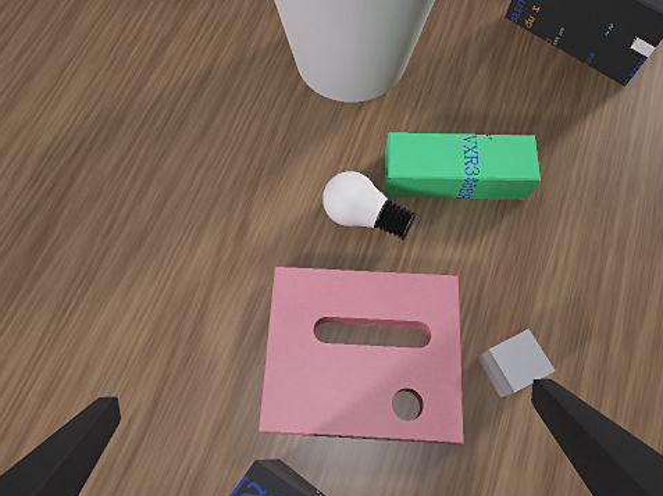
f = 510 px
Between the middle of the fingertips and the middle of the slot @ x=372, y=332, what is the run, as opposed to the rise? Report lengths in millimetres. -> Around 37 mm
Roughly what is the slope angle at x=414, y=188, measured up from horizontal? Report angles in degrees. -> Around 90°
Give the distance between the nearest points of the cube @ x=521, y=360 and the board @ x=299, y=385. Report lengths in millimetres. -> Around 9 mm
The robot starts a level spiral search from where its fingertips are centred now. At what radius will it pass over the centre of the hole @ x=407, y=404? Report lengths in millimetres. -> Around 31 mm
